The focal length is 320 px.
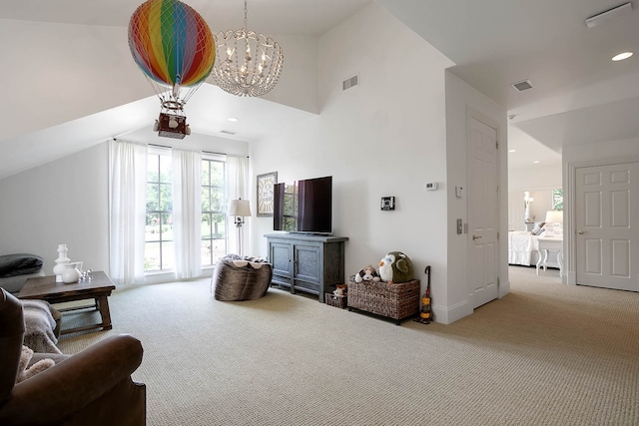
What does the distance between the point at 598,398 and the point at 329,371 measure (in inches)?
66.7

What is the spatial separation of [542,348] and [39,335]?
3.89 m

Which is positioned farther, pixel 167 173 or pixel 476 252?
pixel 167 173

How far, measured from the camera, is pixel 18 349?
2.84ft

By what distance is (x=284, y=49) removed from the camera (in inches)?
182

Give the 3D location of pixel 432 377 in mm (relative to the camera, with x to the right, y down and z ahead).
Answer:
(798, 1160, 2234)

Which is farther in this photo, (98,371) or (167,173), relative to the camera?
(167,173)

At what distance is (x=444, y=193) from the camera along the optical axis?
11.1 ft

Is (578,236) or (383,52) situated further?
(578,236)

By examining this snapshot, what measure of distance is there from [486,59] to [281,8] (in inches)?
94.2

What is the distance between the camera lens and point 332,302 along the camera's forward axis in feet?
13.4

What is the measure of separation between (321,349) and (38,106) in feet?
10.9

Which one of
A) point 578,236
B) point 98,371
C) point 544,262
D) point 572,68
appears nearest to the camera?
point 98,371

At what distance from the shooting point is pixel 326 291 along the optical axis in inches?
169

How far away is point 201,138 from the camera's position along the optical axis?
6090mm

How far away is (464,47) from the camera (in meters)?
2.87

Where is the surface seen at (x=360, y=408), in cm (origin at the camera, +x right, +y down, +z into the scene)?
(24, 115, 187)

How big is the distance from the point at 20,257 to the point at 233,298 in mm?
2695

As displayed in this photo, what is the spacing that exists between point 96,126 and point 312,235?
9.98 feet

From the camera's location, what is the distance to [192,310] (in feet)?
12.7

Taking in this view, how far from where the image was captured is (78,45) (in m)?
3.02

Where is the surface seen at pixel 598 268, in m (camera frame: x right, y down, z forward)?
(4.51, 0.90, 5.13)

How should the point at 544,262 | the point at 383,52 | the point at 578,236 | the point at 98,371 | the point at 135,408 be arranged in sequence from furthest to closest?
the point at 544,262, the point at 578,236, the point at 383,52, the point at 135,408, the point at 98,371
